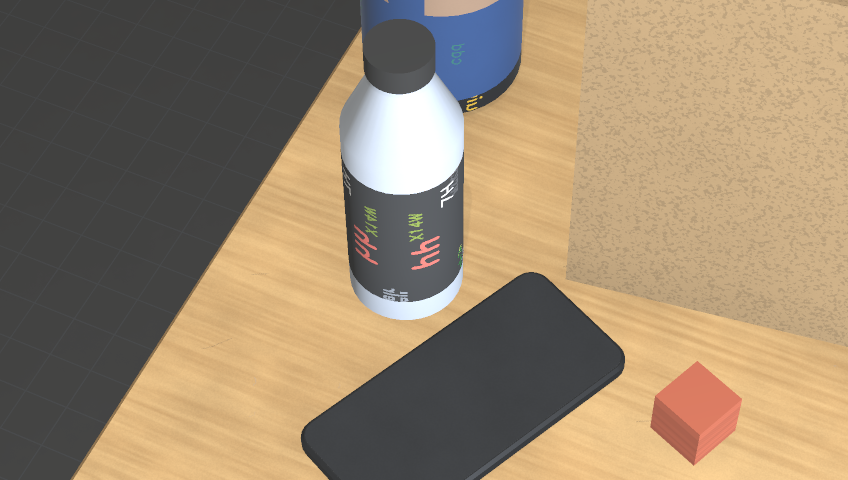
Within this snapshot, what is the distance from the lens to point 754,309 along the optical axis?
0.92 m

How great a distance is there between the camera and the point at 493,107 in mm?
1012

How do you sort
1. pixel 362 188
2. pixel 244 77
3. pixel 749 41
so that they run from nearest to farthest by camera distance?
pixel 749 41
pixel 362 188
pixel 244 77

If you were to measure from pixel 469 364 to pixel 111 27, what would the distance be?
46.25 inches

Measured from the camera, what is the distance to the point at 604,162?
0.87 meters

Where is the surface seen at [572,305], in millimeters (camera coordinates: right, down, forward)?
(69, 30, 931)

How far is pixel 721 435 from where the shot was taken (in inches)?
35.05

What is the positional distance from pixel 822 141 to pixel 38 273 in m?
1.14

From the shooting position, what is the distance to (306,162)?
0.99 m

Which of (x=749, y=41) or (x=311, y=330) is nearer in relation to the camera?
(x=749, y=41)

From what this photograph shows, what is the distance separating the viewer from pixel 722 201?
2.848 feet

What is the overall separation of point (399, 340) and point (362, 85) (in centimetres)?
14.4

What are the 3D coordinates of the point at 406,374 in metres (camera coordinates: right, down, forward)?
(-0.008, 0.061, 0.910)

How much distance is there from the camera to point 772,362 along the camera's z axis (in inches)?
36.26

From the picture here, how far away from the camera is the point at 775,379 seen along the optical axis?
36.05 inches

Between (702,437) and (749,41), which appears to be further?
(702,437)

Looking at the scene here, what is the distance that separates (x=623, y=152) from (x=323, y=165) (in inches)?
7.39

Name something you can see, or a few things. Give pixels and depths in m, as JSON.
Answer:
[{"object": "bottle", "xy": [403, 176], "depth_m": 0.848}]
